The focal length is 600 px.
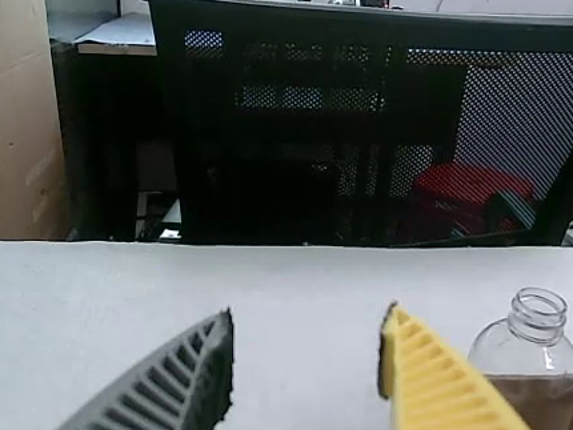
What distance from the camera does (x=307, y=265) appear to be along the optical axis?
461 millimetres

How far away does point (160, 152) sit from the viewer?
1901 millimetres

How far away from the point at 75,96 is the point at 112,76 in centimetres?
29.2

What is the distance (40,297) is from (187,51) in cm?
25.9

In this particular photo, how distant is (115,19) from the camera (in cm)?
183.6

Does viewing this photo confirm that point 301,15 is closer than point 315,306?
No

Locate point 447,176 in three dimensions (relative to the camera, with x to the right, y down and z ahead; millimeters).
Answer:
(168, -41, 628)

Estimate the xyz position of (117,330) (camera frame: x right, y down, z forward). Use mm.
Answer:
(-106, 73, 378)

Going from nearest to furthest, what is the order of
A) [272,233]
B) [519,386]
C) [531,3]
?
[519,386], [272,233], [531,3]

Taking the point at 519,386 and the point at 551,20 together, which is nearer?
the point at 519,386

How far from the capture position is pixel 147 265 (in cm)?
45.1

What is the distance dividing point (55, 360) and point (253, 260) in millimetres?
166

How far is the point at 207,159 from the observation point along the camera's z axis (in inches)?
25.05

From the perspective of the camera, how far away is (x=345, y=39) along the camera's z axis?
0.495m

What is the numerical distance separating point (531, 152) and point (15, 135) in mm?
935

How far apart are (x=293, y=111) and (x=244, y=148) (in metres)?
0.072

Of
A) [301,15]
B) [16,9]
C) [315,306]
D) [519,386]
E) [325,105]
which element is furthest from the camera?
[16,9]

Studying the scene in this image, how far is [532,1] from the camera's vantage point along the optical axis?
6.473 ft

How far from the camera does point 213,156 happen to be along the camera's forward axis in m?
0.632

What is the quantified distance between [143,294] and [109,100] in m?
1.430

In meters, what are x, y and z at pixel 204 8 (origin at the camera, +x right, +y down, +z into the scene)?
(-0.068, -0.172, 0.495)

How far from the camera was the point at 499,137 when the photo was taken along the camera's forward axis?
23.27 inches

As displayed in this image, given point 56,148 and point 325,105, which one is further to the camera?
point 56,148
